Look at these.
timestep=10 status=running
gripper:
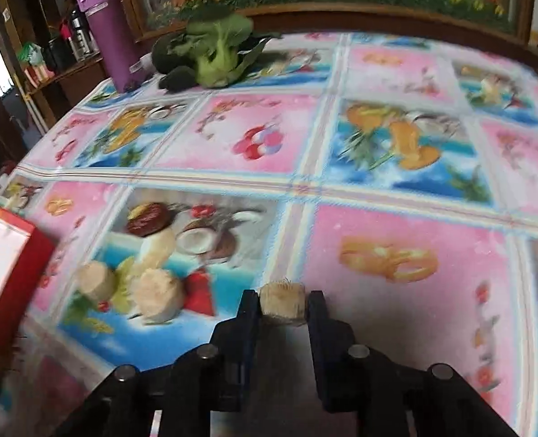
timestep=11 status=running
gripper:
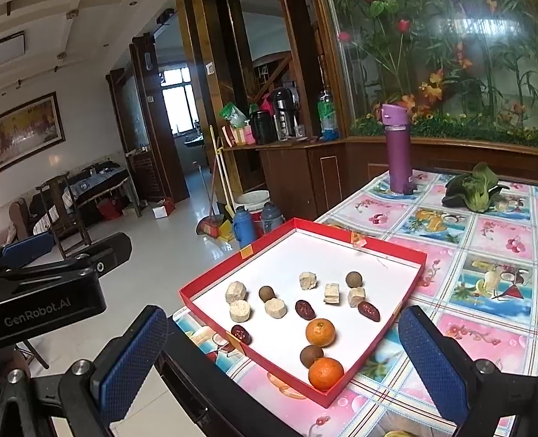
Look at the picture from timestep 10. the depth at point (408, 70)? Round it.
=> 27 cm
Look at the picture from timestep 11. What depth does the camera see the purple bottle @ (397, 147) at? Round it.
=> 58 cm
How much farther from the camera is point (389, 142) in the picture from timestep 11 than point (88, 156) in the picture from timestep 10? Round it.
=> 33 cm
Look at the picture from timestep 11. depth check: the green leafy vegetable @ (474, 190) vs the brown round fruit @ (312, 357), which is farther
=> The green leafy vegetable
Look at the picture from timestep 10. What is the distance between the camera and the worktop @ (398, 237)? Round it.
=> 14 cm
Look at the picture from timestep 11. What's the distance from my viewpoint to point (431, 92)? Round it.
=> 108 cm
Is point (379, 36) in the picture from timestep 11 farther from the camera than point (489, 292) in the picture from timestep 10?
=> Yes
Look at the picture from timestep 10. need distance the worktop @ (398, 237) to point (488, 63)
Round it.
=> 36 cm
